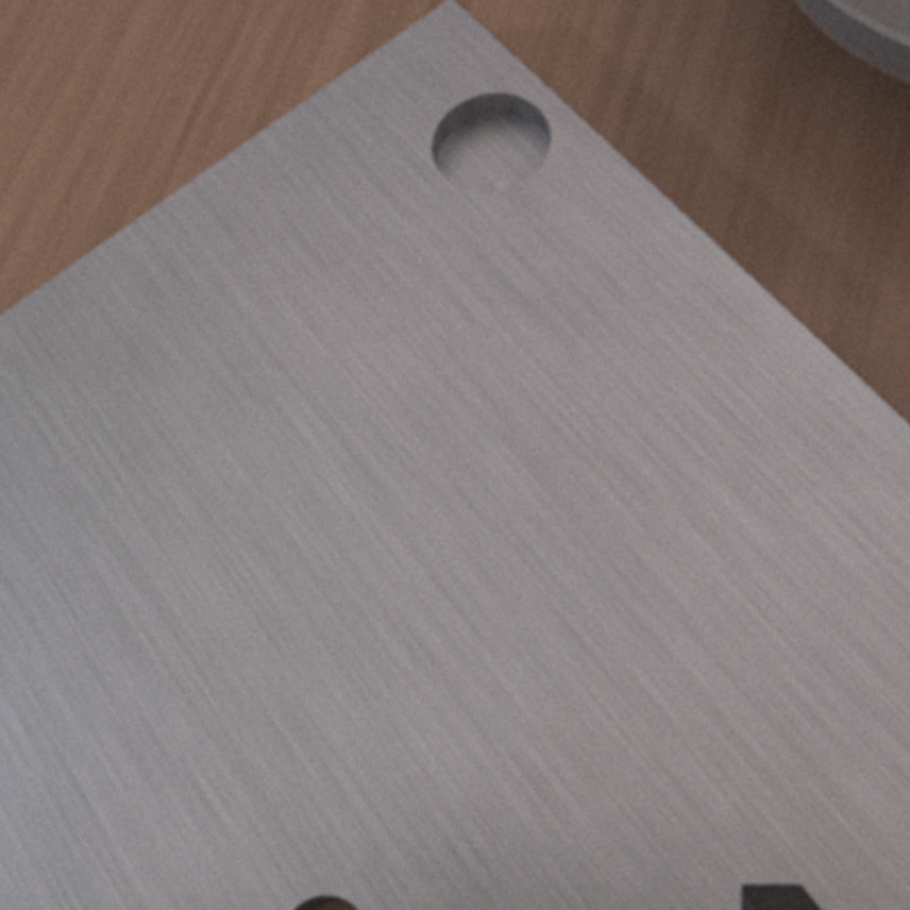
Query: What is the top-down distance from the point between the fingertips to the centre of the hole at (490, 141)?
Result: Approx. 14.9 centimeters
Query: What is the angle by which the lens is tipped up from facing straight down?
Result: Approx. 24 deg
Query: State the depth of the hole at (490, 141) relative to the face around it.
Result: Approx. 0.6 centimeters
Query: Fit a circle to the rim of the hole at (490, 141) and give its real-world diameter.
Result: Approx. 2.4 centimeters
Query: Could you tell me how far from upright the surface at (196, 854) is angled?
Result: Approx. 90 deg
